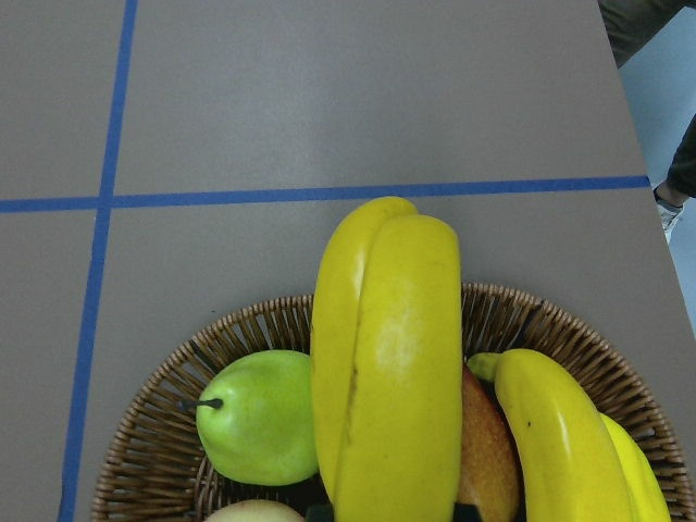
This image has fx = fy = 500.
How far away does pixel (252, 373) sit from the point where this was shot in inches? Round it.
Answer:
10in
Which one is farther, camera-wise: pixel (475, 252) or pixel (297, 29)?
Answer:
Pixel (297, 29)
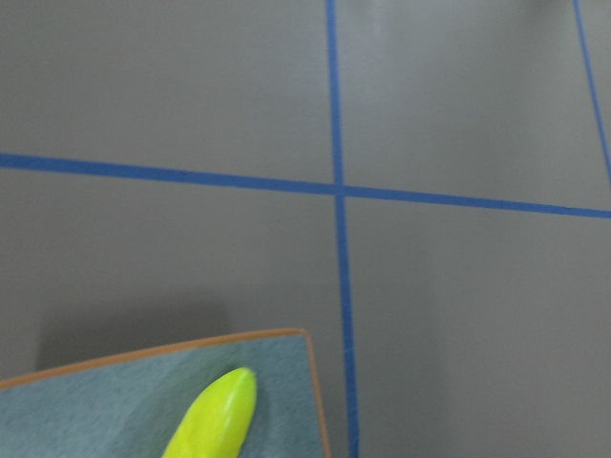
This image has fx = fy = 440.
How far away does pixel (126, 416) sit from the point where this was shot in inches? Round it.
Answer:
10in
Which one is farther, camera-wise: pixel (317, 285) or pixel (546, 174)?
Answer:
Pixel (546, 174)
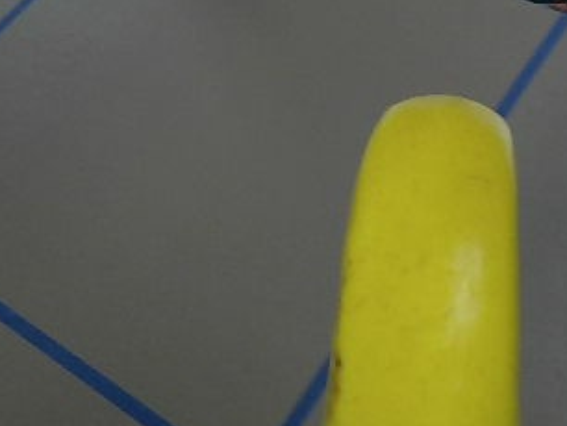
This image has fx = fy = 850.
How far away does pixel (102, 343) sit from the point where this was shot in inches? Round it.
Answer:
22in
